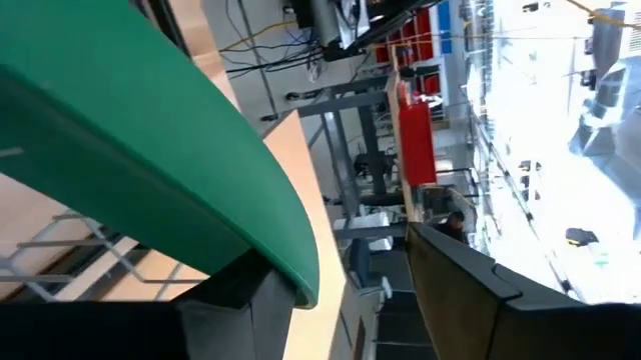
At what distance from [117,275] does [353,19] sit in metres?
0.76

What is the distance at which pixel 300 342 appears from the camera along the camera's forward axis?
32.51 inches

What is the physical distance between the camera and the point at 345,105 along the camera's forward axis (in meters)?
2.23

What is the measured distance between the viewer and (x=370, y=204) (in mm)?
3367

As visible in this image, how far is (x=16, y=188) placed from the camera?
0.934ft

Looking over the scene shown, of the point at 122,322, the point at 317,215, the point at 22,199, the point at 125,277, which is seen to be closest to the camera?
the point at 122,322

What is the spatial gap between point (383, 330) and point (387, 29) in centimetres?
416.4

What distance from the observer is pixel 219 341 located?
45mm

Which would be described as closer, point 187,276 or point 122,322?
point 122,322

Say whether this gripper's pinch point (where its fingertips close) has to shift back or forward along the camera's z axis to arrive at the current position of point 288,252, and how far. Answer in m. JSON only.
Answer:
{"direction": "back", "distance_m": 0.026}

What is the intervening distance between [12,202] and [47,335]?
0.34 meters

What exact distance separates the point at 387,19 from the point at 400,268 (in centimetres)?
248.2

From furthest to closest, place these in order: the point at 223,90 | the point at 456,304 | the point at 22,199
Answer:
the point at 223,90 → the point at 22,199 → the point at 456,304

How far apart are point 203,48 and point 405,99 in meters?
1.76

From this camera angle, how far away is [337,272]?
118.9 centimetres

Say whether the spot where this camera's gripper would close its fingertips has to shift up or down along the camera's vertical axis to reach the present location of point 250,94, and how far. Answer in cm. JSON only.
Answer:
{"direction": "up", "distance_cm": 64.2}

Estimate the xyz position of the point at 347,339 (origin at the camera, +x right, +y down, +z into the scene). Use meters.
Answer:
(0.239, 1.677, 3.448)

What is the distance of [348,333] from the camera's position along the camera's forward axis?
3.48 metres

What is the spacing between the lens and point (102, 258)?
1.126 ft

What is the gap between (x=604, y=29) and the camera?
2566 millimetres

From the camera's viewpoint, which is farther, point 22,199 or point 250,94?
point 250,94

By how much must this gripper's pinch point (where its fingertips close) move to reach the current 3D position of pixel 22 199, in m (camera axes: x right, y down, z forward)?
(-0.282, -0.003, 0.180)

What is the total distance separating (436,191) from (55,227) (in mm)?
3750

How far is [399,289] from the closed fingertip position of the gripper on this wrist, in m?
3.02

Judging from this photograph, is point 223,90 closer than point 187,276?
No

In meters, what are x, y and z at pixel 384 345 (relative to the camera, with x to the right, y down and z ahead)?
(0.769, 2.115, 4.185)

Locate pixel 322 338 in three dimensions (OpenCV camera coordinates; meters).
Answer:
(-0.008, 0.465, 0.964)
